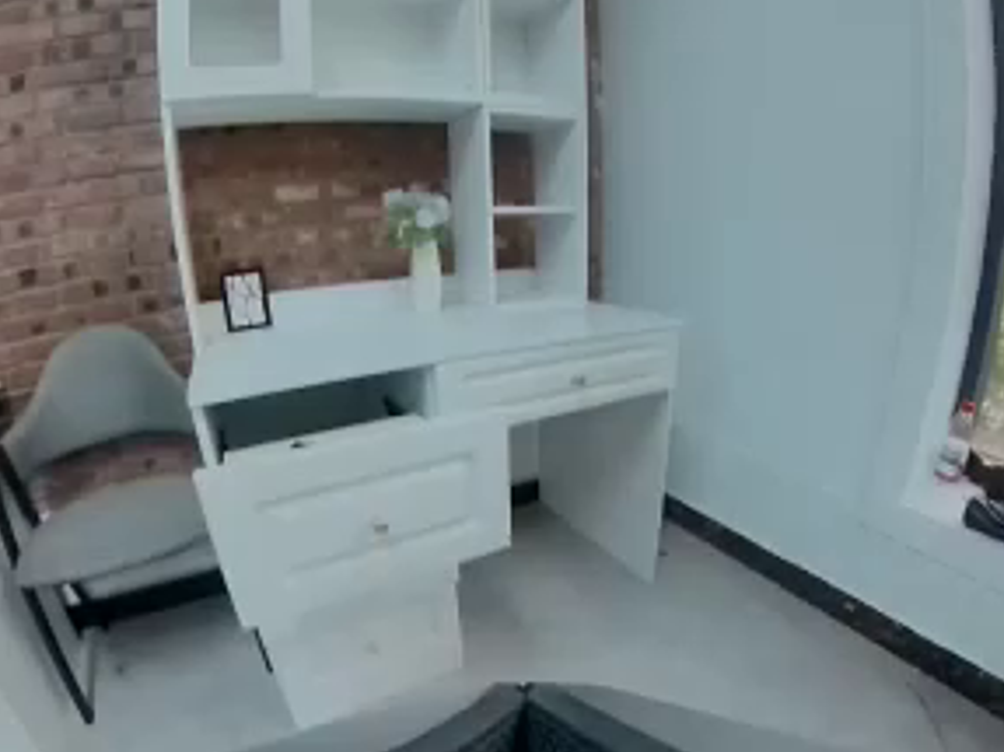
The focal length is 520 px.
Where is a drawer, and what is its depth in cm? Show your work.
Location: (372, 508)
Edge pixels: (219, 551), (505, 468)
Apparent size = sqrt((505 - 219)^2 + (551 - 468)^2) = 298 px
True size: about 36.4 cm
Depth = focal length * true size / apparent size = 520 * 36.4 / 298 = 63.5 cm
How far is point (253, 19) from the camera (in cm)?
81.1
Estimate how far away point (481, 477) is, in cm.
68.4
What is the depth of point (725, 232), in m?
1.30
